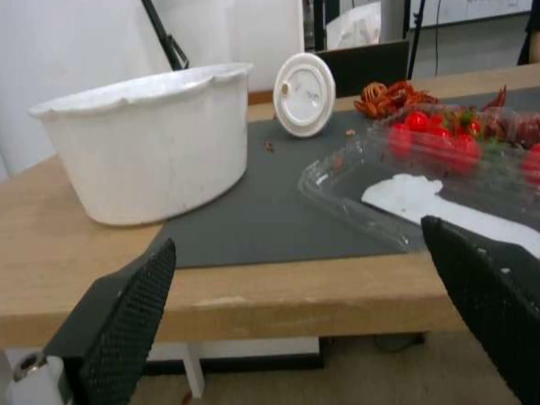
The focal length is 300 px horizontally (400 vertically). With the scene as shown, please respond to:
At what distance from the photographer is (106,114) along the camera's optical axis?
23.1 cm

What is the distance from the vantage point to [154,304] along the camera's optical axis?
0.101m

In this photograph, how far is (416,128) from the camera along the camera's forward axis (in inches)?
11.88

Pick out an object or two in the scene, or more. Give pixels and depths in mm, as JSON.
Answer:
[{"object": "blue-and-white lidded cup", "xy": [304, 95], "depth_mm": 418}, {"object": "white bowl", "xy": [149, 141], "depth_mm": 247}]

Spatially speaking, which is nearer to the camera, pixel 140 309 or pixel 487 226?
pixel 140 309

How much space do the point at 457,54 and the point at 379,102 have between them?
2442 mm

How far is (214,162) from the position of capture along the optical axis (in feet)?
0.956

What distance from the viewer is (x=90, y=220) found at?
320 millimetres

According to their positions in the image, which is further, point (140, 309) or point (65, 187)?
point (65, 187)

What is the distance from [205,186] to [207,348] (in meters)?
0.942

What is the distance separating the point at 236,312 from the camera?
186mm

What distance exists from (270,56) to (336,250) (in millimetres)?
616

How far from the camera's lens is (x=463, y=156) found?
0.264 meters

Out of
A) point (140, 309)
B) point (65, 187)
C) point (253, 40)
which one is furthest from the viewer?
point (253, 40)

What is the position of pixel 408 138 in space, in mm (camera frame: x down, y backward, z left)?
(-48, -300, -141)

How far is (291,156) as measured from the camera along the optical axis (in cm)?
38.7

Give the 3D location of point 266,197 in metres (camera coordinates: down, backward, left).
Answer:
(-0.003, -0.297, 0.003)

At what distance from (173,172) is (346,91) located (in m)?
0.501
